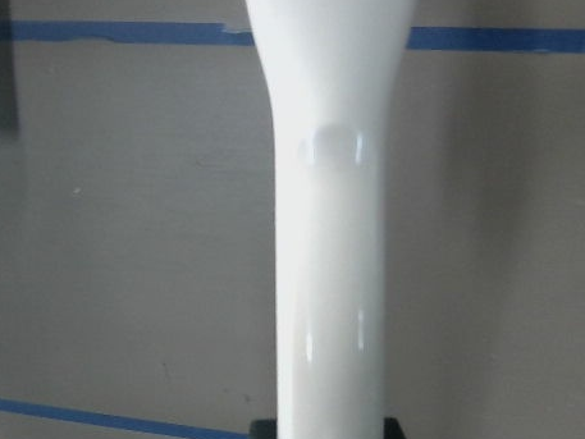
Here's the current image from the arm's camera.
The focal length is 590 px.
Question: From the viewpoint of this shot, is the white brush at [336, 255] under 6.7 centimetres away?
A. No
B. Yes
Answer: A.

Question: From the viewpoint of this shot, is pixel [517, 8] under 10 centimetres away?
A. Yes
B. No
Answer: B.

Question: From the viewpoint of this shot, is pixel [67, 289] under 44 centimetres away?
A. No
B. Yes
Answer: B.

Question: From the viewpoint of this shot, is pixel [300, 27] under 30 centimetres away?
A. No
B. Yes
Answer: B.

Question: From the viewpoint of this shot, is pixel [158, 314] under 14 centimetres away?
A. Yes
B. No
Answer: B.

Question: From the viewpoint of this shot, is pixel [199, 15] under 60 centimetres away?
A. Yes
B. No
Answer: A.

